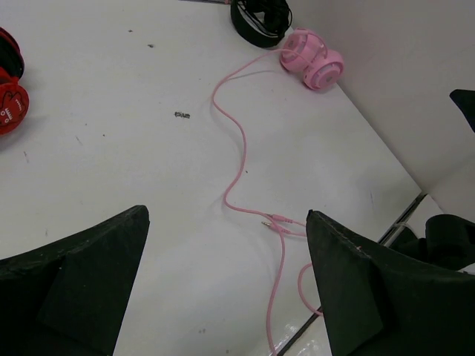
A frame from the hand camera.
Measured sideways from the fingers, the position of the headphones at [13, 96] is 24.2 centimetres to the left.
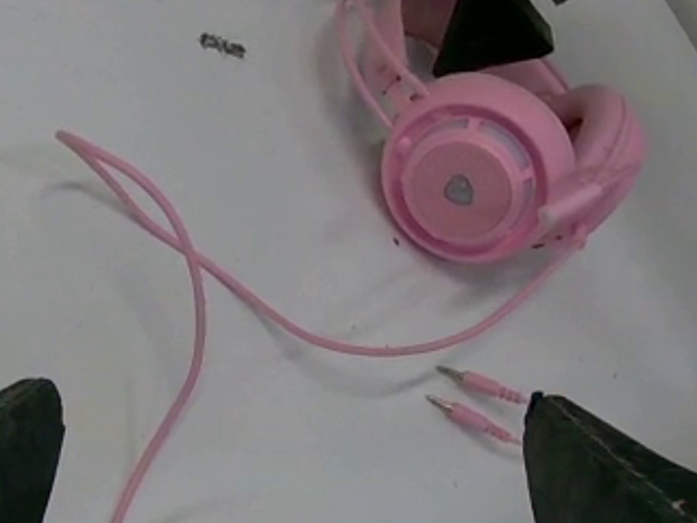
Measured sideways from the fingers, the position of the headphones at [504, 160] is 9.7 centimetres to the right.
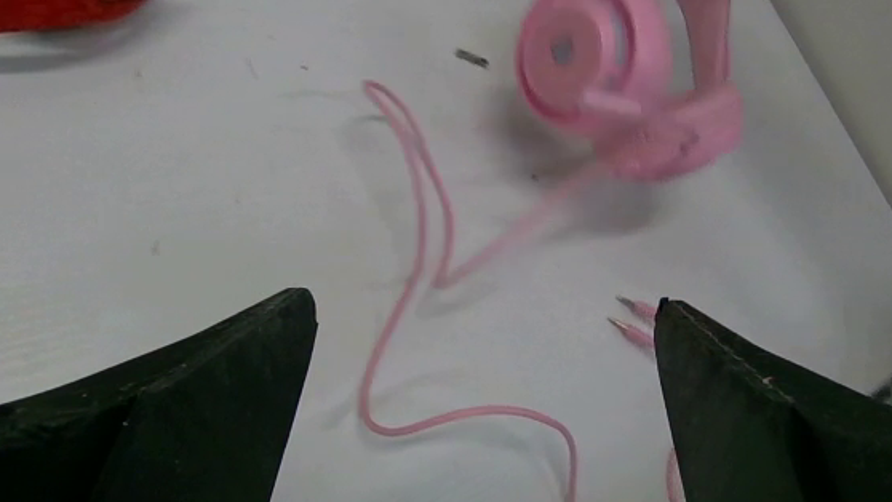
Measured sideways from the fingers, the position of the headphones at [593, 58] is 5.8 centimetres to the right.
